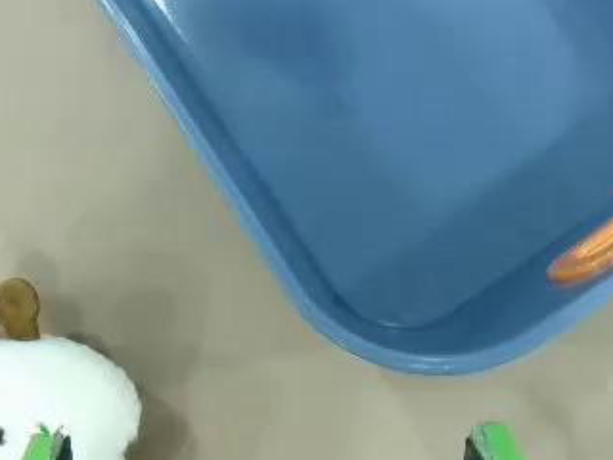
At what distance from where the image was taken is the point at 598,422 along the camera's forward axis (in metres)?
0.228

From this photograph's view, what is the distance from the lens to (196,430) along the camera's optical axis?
0.234 meters

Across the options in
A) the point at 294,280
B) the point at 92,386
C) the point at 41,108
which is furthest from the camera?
the point at 41,108

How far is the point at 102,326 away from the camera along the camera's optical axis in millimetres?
242

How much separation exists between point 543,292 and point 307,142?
0.355 ft

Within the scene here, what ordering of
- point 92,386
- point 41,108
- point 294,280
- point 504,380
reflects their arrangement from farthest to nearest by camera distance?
point 41,108 → point 504,380 → point 92,386 → point 294,280

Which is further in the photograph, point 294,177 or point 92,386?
point 294,177

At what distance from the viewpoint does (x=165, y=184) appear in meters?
0.248

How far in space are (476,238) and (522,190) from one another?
0.024m

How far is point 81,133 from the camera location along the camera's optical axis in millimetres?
253

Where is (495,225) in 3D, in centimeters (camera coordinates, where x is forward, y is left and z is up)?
(23.8, -6.6, 0.2)

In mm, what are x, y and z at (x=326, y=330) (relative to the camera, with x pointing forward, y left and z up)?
(142, -4, -21)

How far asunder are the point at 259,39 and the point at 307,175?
5.5 centimetres

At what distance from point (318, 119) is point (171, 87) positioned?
9.6 centimetres

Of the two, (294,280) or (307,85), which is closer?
(294,280)

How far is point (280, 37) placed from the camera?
0.251 meters

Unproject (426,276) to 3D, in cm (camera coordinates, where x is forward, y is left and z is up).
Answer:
(23.6, -4.1, -1.6)

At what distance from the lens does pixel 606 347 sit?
232mm

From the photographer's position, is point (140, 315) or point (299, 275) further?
point (140, 315)

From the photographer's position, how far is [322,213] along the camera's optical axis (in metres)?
0.241

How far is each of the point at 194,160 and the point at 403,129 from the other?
0.248ft

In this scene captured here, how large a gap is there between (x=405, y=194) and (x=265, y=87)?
63 millimetres

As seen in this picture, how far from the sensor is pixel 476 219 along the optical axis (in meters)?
0.238
